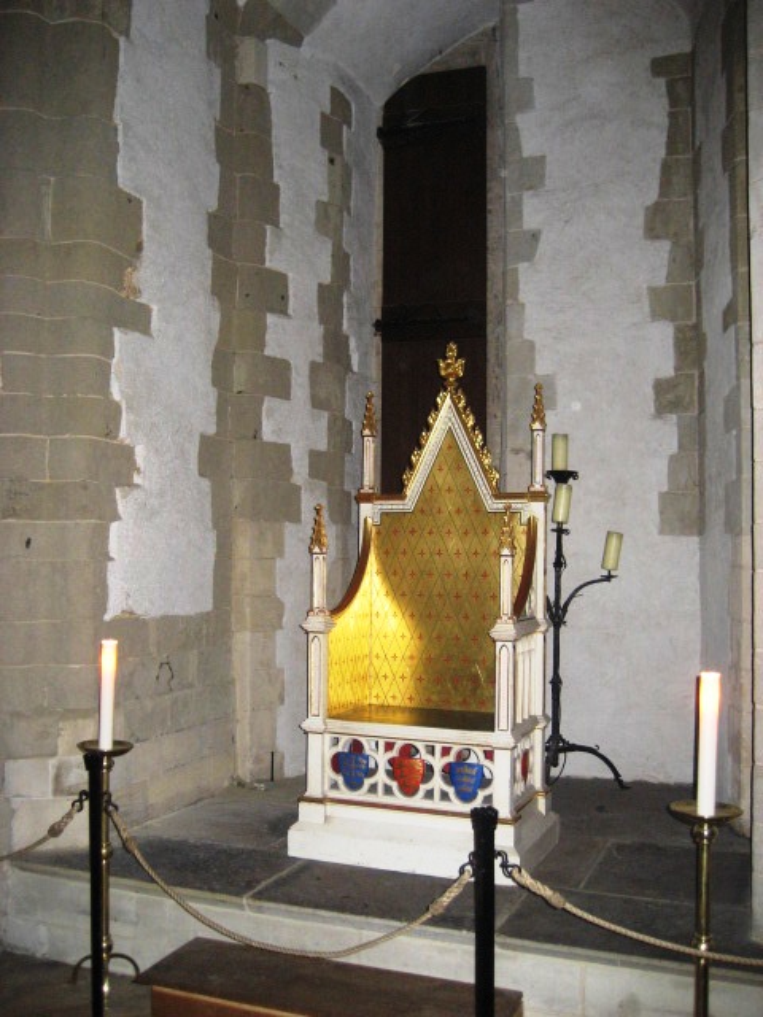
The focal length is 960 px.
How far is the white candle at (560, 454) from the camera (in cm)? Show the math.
Edge pixels: (560, 433), (559, 471)
Real span ≈ 18.5 cm
Span in pixels = √((560 - 559)² + (471 - 433)²) = 38 px
Distance = focal length × real span / span in pixels = 960 × 18.5 / 38 = 467.4 cm
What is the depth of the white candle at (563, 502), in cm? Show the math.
Edge pixels: (564, 483), (559, 525)
Real span ≈ 20.5 cm
Span in pixels = √((564 - 559)² + (525 - 483)²) = 42 px
Distance = focal length × real span / span in pixels = 960 × 20.5 / 42 = 468.6 cm
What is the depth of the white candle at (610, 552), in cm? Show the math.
Edge pixels: (615, 531), (608, 574)
Real span ≈ 21.0 cm
Span in pixels = √((615 - 608)² + (574 - 531)²) = 44 px
Distance = focal length × real span / span in pixels = 960 × 21.0 / 44 = 458.2 cm
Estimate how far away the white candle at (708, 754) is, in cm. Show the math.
Edge pixels: (710, 671), (705, 819)
Real span ≈ 32.8 cm
Span in pixels = √((710 - 705)² + (819 - 671)²) = 148 px
Distance = focal length × real span / span in pixels = 960 × 32.8 / 148 = 212.8 cm
